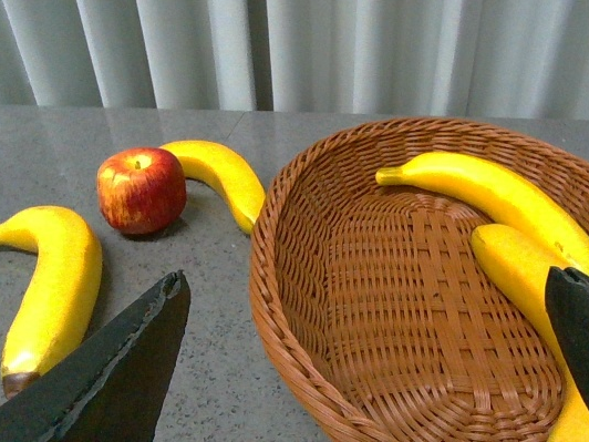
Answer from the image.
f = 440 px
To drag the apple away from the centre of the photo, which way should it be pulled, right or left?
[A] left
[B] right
A
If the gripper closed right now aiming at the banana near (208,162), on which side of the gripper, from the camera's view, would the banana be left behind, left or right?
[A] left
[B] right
A
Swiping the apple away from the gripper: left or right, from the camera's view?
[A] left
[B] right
A
